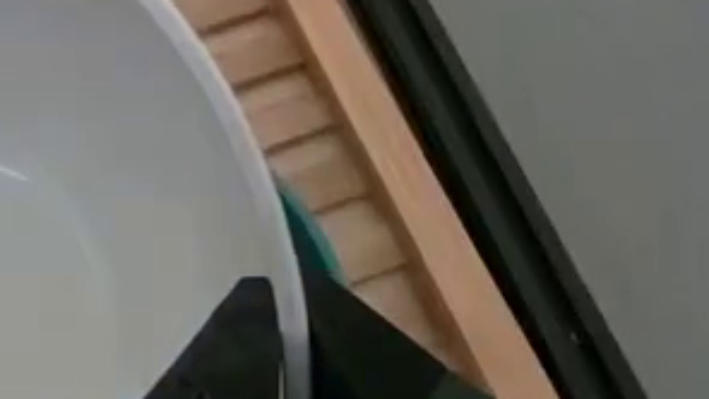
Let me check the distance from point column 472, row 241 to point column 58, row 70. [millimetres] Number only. 156
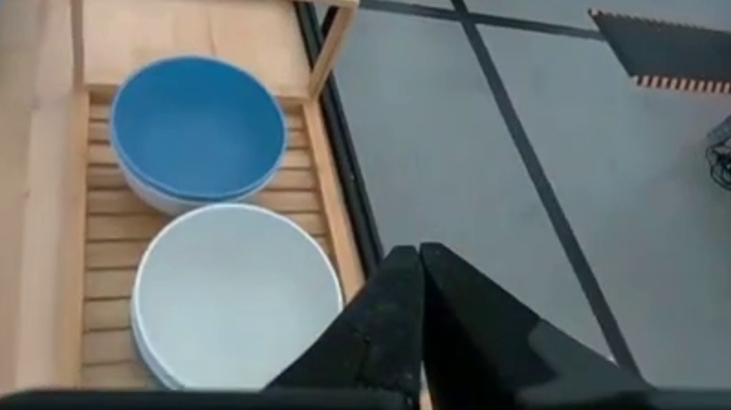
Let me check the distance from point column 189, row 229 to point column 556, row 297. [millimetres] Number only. 1510
